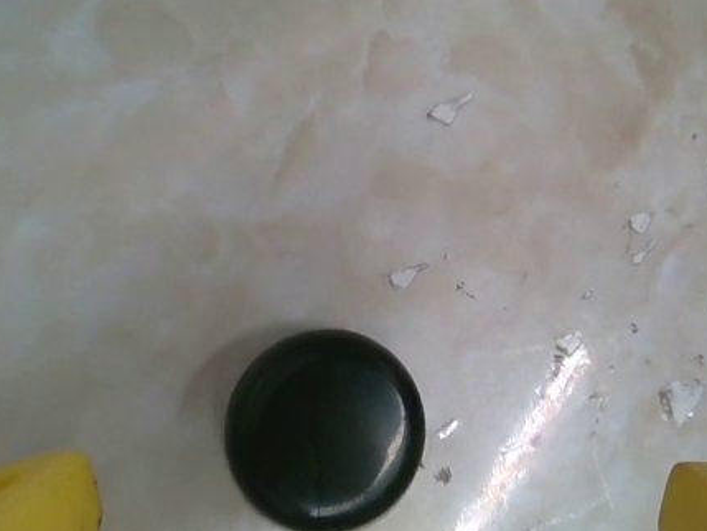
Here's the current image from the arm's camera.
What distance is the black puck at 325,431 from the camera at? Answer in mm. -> around 152 millimeters
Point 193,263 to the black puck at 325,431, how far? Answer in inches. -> around 2.2 inches
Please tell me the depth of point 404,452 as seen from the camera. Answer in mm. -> around 156 millimeters
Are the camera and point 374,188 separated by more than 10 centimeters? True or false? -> true
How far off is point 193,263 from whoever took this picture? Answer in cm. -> around 17.0 centimeters
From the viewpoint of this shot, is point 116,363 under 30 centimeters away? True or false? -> true
